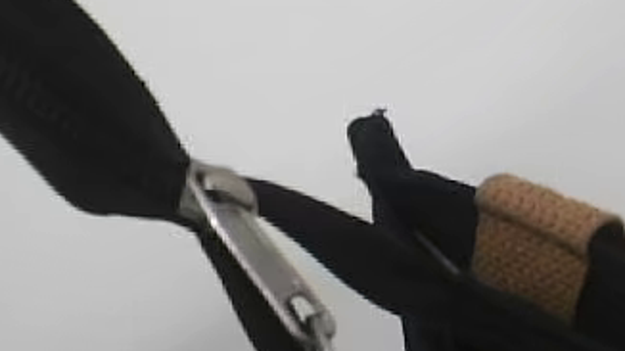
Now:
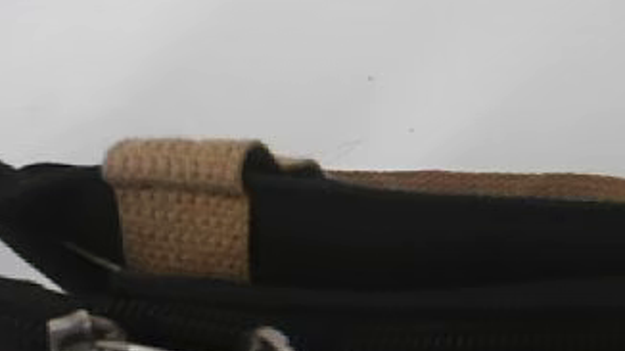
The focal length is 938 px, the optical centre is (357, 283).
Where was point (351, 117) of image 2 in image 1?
hidden
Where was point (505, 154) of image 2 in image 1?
out of view
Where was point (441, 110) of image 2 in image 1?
out of view
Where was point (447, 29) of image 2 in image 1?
out of view
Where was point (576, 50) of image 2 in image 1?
out of view
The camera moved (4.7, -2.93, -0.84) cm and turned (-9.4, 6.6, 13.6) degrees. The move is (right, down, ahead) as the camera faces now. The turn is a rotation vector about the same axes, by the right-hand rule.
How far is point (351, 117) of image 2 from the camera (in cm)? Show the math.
Same point in image 1: hidden, so can't triangulate
Depth by eye ≈ 40.4 cm
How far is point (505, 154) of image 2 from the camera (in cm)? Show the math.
Same point in image 1: out of view, so can't triangulate
Depth by eye ≈ 38.2 cm
